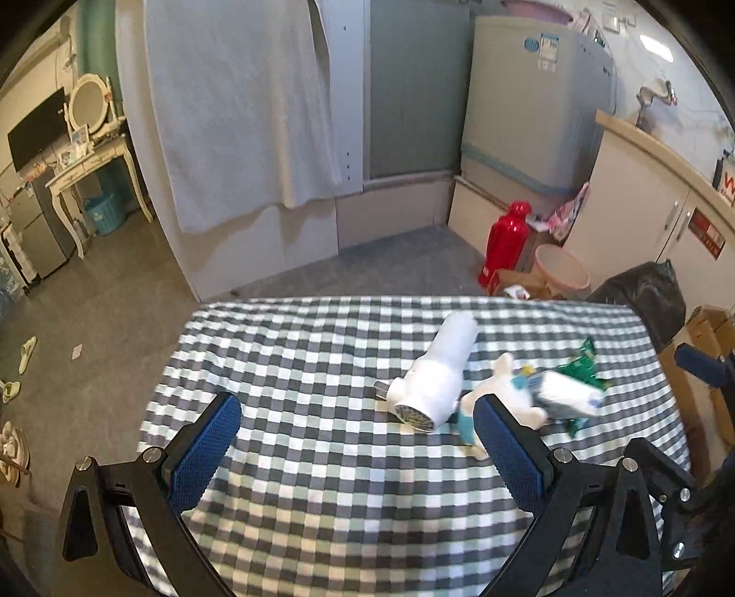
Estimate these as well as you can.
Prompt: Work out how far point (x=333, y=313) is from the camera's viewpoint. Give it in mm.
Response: 270 mm

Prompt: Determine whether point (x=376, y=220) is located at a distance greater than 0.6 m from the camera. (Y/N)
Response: Y

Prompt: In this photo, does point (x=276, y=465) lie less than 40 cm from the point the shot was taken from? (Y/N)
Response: Y

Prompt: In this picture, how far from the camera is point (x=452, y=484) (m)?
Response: 0.165 m

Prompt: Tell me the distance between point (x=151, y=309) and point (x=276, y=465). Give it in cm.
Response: 117.6 cm

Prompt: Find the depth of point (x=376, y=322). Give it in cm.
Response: 26.2 cm

